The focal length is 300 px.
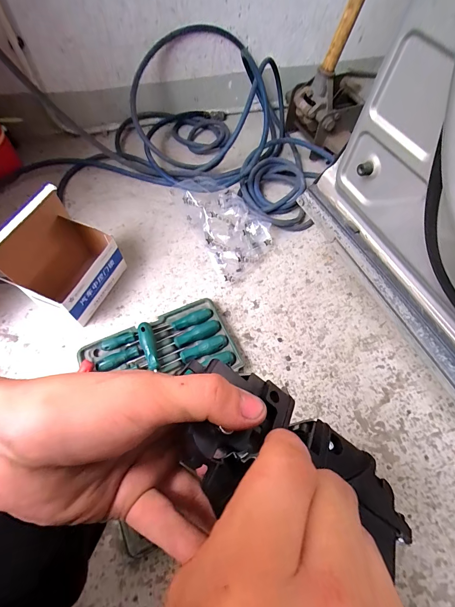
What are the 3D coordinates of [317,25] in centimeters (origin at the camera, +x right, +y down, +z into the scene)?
(28.5, -87.6, 94.7)

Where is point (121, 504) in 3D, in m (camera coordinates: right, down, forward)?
(-0.051, 0.097, 0.145)

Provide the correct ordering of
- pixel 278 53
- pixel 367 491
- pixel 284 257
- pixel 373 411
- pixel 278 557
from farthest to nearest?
pixel 278 53 → pixel 284 257 → pixel 373 411 → pixel 367 491 → pixel 278 557

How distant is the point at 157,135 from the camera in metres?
0.930

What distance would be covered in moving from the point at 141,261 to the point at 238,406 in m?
0.643

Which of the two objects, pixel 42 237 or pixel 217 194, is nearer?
pixel 42 237

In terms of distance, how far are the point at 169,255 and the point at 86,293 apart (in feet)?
0.742

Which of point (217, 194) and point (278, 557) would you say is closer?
point (278, 557)

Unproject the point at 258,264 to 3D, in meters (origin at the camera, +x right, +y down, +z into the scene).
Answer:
(0.075, -0.097, 0.738)

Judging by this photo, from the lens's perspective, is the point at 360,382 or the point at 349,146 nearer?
the point at 349,146

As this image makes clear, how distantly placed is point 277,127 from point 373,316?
0.750 m

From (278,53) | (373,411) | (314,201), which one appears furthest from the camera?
(278,53)

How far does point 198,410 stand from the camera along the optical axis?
13.0 cm

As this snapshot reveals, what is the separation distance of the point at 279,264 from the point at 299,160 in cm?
39.9

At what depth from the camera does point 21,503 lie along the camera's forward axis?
0.408ft

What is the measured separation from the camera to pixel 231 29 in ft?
2.894

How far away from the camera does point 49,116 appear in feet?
2.681

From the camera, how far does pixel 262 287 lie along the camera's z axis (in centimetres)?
71.2

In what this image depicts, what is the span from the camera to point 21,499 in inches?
4.88

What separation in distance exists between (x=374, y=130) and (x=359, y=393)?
46.2 cm

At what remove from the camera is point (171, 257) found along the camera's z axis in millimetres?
751

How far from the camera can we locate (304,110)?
0.871 meters

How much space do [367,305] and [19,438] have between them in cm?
71.0
